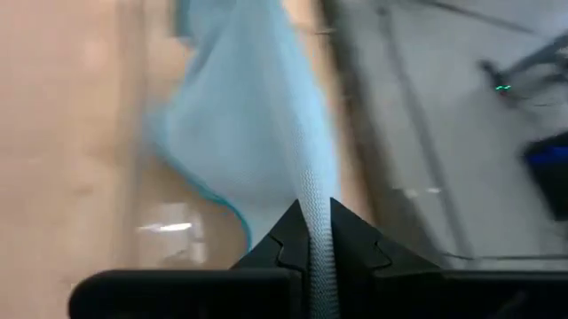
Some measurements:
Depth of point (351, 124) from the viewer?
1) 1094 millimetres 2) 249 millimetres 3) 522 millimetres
2) 249 millimetres
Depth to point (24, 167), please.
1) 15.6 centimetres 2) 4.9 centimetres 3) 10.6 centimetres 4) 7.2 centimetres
1) 15.6 centimetres
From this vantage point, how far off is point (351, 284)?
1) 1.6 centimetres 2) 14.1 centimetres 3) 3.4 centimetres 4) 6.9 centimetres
4) 6.9 centimetres
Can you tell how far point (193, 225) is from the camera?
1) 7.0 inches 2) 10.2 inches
1) 7.0 inches
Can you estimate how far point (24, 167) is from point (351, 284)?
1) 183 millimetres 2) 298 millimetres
1) 183 millimetres
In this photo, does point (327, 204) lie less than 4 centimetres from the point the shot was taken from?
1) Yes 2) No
2) No
